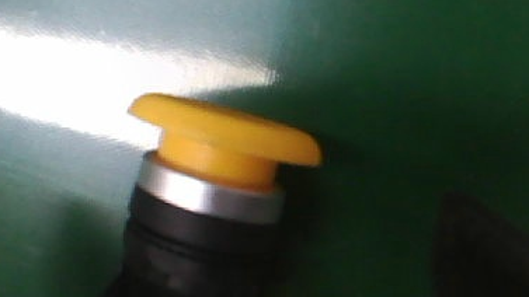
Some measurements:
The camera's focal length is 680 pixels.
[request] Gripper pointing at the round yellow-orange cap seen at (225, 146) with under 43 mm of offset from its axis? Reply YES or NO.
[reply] YES
